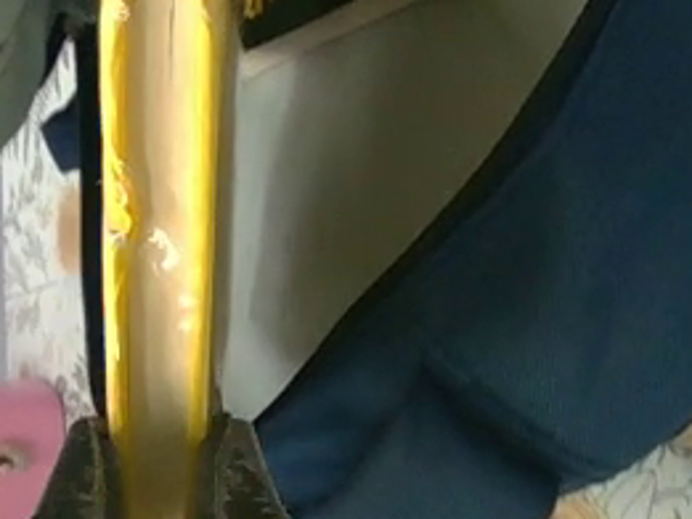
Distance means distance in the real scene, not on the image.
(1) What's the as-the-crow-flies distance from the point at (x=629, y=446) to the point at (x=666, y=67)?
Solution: Approximately 8.4 cm.
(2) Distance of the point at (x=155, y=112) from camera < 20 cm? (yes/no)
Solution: Yes
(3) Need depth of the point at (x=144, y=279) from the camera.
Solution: Roughly 12.3 cm from the viewpoint.
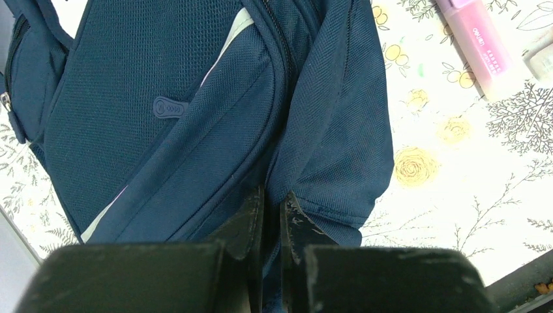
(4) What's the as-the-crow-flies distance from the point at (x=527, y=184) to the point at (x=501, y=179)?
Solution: Approximately 1.8 cm.
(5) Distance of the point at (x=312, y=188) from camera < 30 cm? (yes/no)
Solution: Yes
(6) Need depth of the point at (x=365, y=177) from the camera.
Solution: Roughly 17.3 cm from the viewpoint.
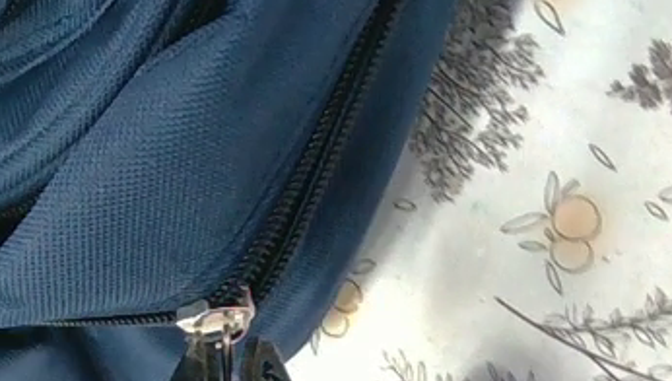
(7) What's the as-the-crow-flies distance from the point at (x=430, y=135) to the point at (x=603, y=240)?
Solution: Approximately 4.7 cm.
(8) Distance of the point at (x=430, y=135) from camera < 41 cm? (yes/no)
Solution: Yes
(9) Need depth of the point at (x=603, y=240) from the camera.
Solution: Roughly 18.6 cm from the viewpoint.
